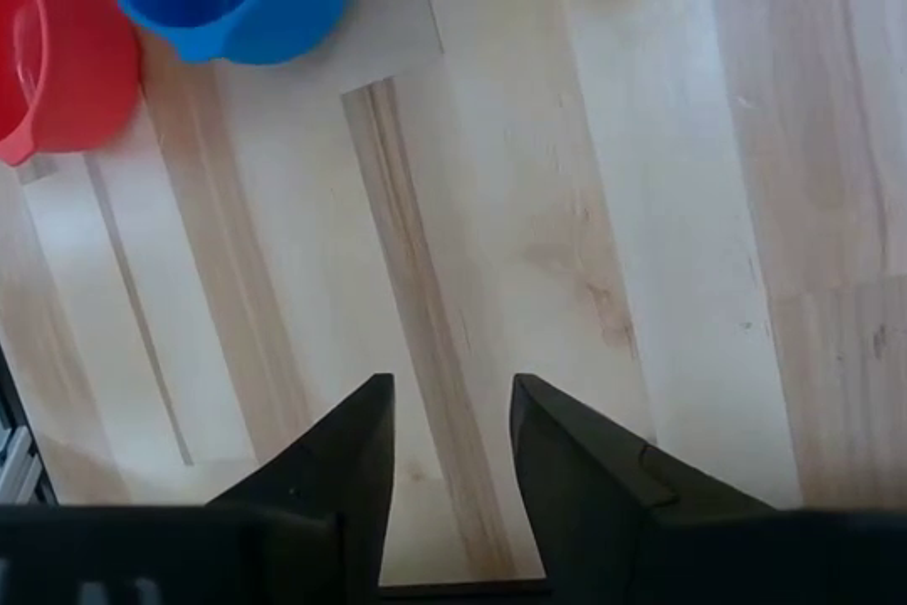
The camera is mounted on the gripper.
Operator: Seen from the camera, which direction should I sweep my arm to get from the red cup @ (x=10, y=69) over to the blue cup @ (x=256, y=32): right or left?
Robot: right
Operator: Which sideways direction, left or right, would not bring the gripper nearer to the blue cup @ (x=256, y=32) as the camera sees it?
Robot: right
Operator: Measuring the gap starting at the gripper and ending at the red cup @ (x=10, y=69), which direction would the ruler point, from the camera's view, left or right?
Robot: left
